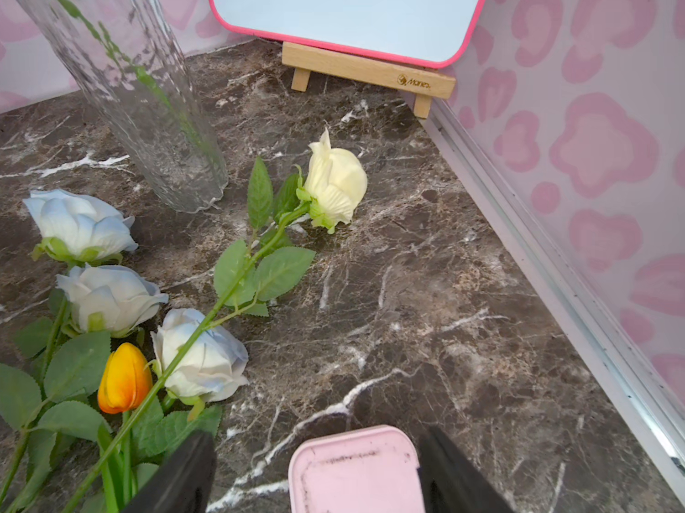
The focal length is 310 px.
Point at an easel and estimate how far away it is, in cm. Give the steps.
Pixel: (369, 68)
Edges: (282, 62), (446, 99)
Size in pixels = sqrt((446 - 282)**2 + (99 - 62)**2) = 168 px
Real size ~ 19.0 cm
Distance from the camera = focal length * real size / size in pixels = 310 * 19.0 / 168 = 35.1 cm
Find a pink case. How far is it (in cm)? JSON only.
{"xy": [354, 486], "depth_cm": 20.3}
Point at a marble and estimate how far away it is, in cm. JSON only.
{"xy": [420, 328], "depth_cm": 27.3}
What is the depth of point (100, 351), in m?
0.243
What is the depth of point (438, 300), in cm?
28.2
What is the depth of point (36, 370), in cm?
24.7
